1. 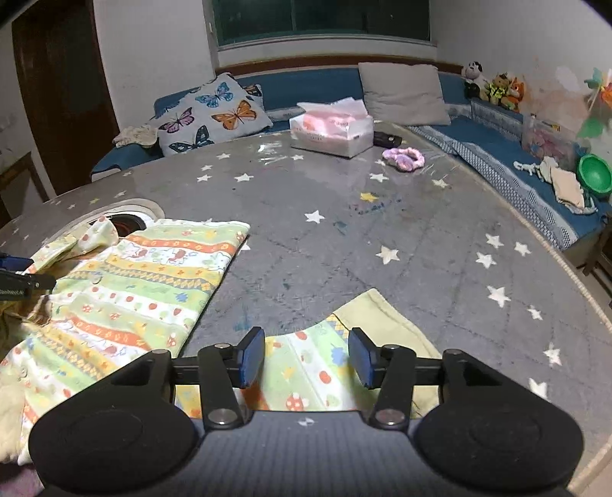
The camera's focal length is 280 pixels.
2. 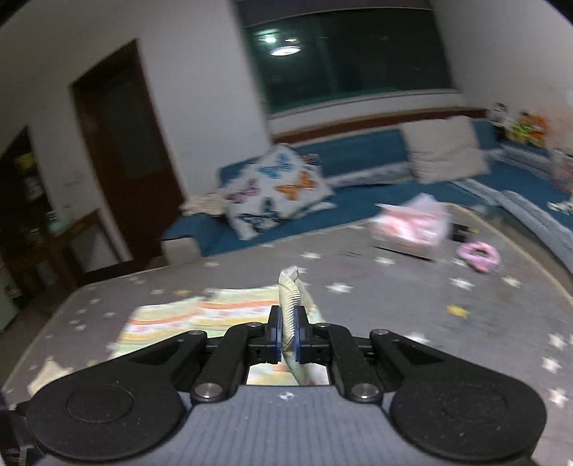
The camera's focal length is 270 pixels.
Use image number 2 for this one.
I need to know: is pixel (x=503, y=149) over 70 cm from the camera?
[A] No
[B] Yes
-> B
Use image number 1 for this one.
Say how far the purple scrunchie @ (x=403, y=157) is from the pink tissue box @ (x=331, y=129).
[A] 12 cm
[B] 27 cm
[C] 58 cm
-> A
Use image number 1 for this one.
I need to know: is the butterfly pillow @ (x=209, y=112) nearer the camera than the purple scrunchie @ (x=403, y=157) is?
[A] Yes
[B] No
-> B
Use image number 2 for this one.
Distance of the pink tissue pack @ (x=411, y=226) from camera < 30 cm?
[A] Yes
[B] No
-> B
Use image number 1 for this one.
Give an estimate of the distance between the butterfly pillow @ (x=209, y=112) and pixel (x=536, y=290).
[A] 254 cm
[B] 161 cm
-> B
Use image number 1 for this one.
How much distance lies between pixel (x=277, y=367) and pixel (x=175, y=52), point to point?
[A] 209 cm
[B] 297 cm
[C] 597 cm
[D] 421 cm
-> A
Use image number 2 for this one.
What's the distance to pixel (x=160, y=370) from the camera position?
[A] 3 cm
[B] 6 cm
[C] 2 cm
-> B
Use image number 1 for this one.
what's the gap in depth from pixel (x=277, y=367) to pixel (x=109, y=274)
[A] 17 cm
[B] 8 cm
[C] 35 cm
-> B
